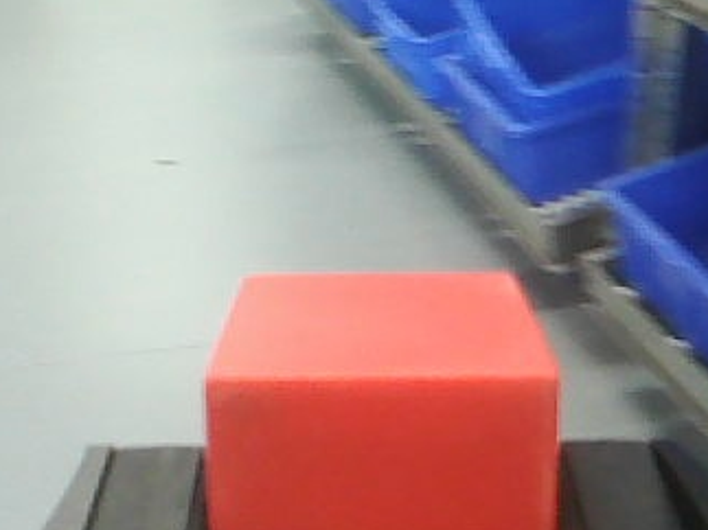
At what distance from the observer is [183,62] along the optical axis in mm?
2997

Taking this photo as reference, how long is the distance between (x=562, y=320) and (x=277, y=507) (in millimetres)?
1823

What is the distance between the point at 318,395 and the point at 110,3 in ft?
11.63

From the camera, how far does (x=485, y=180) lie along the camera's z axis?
198.9 centimetres

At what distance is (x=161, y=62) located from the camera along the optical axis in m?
3.00

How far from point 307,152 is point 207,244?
17.95 inches

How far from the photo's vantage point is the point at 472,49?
2000 millimetres

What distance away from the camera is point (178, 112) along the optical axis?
2.70 m

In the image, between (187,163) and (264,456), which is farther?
(187,163)

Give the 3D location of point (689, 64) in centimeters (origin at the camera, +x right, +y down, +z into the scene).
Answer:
(48.7, -29.3, 156.1)

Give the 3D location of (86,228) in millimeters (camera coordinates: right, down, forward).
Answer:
(-539, -75, 2199)

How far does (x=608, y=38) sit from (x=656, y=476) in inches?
79.83

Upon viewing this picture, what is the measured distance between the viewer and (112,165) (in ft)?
8.01

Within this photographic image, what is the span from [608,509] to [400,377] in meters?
0.03

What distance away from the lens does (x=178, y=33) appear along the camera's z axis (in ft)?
10.46

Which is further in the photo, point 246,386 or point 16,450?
point 16,450

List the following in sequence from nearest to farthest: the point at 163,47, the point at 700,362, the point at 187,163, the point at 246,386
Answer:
the point at 246,386
the point at 700,362
the point at 187,163
the point at 163,47

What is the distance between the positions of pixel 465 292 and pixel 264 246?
201.4cm

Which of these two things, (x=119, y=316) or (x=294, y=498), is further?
(x=119, y=316)

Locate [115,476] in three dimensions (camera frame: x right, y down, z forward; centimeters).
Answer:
(-2.4, 2.2, 11.3)

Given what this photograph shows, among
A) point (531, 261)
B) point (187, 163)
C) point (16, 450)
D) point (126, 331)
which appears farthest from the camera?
point (187, 163)

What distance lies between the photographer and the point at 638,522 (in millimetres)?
107

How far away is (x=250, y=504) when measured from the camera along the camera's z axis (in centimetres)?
11.1
